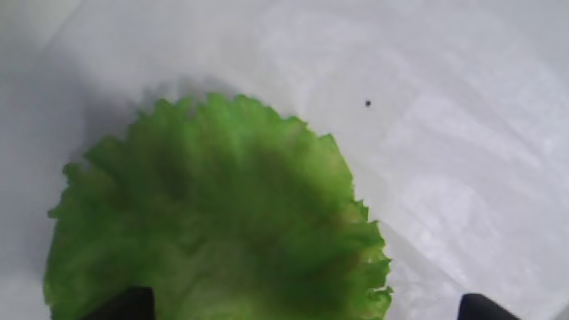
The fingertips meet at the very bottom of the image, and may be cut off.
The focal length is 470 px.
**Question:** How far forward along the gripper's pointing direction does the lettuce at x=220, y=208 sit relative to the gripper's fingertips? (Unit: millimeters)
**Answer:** 43

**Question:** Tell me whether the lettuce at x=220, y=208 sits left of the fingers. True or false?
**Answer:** True

